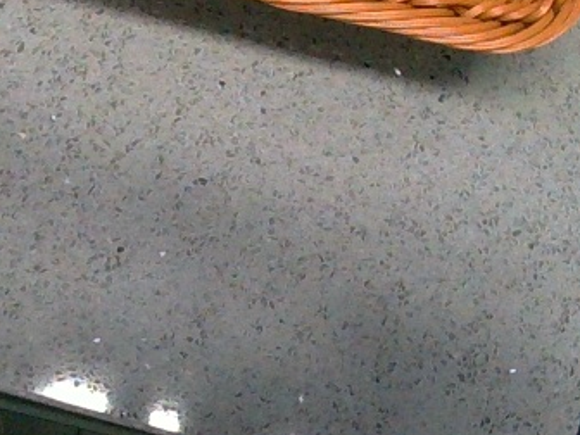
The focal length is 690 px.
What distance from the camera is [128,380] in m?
0.252

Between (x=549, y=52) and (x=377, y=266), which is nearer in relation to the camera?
(x=377, y=266)

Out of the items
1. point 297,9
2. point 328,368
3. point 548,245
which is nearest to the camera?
point 297,9

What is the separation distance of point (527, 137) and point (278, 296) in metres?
0.122

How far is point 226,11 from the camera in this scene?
287 millimetres

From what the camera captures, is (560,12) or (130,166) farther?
(130,166)

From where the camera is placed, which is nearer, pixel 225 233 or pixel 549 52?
pixel 225 233

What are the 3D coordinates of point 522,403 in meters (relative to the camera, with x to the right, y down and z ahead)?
(0.090, 0.073, 0.272)

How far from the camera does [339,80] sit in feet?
0.945

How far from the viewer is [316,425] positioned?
0.259 m

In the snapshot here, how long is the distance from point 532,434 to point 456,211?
0.092 meters

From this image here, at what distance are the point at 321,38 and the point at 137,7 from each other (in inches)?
3.00

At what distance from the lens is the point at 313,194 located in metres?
0.277

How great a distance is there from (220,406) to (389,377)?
6.6cm

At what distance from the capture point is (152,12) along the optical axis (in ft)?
0.926

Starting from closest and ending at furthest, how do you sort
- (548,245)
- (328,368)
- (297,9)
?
(297,9) → (328,368) → (548,245)

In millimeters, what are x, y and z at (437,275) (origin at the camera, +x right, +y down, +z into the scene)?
(58, 23, 278)

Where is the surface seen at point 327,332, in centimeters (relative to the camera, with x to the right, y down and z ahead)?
(1.4, 4.5, 26.7)

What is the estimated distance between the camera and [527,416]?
0.890 ft

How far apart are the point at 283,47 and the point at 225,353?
0.413 ft

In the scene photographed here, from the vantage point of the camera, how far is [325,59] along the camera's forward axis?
28.9cm

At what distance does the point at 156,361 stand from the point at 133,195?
6.5cm

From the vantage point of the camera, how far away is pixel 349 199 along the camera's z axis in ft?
0.914
